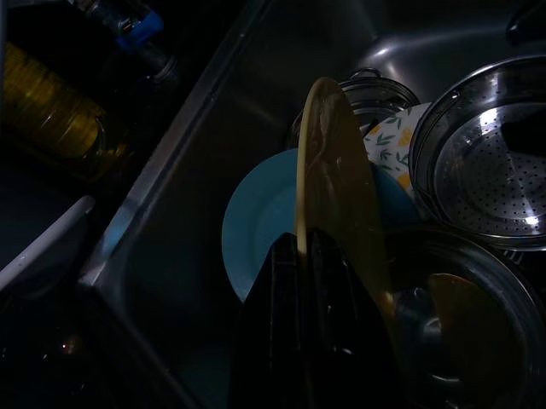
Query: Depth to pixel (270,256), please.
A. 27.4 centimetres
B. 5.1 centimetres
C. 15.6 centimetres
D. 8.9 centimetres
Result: D. 8.9 centimetres
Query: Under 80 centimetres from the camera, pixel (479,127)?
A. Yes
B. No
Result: A. Yes
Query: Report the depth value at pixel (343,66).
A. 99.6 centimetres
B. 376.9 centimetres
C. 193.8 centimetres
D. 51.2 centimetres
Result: D. 51.2 centimetres
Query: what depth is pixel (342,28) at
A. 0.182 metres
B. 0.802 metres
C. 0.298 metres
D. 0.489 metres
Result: D. 0.489 metres
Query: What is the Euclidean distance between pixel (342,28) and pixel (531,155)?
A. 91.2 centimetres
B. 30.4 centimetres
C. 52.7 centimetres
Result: B. 30.4 centimetres
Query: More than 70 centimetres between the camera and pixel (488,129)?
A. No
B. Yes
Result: A. No
